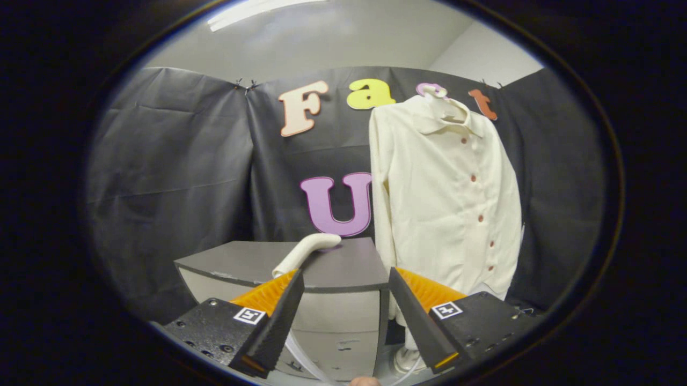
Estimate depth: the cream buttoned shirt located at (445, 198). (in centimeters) 31.3 cm
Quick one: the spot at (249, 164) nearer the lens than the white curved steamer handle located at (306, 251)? No
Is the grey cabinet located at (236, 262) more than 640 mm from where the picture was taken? No
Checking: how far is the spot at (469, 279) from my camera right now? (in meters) 0.286 m
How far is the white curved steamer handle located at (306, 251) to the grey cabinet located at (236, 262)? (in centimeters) 19.9 cm
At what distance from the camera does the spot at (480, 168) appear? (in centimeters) 31.2 cm
